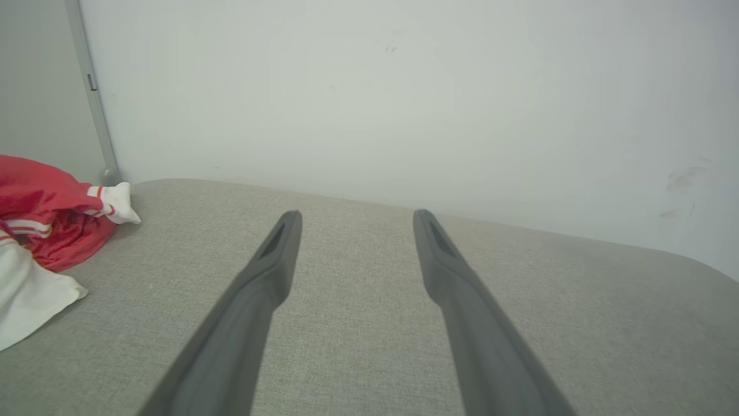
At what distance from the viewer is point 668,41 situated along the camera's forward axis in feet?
1.703

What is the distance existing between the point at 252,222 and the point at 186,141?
439 mm

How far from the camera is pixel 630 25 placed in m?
0.514

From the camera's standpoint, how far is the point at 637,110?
22.78 inches

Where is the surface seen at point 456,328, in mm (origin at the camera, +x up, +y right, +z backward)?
(-32, 22, -70)

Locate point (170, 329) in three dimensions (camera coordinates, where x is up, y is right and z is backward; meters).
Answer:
(-0.110, -0.168, -0.234)

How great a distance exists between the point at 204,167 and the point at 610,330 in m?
0.824

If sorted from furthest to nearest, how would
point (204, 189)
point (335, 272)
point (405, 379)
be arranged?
1. point (204, 189)
2. point (335, 272)
3. point (405, 379)

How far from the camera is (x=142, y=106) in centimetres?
64.5

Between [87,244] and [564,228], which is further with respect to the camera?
[564,228]

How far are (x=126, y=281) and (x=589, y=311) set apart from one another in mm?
505

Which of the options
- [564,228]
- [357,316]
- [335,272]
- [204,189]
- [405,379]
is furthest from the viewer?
[564,228]

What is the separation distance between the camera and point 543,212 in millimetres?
698

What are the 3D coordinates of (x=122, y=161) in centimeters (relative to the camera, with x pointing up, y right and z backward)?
(9.9, -64.2, -71.7)

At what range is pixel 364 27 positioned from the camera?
0.548 m

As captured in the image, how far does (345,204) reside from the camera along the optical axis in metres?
0.488

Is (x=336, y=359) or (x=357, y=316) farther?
(x=357, y=316)

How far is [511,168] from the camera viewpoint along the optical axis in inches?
25.71

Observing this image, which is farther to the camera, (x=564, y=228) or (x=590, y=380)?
(x=564, y=228)

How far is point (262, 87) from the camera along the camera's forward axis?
0.610m

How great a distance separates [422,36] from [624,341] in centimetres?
56.4

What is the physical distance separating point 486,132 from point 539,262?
0.325 meters

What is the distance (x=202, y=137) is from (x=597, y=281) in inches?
31.99
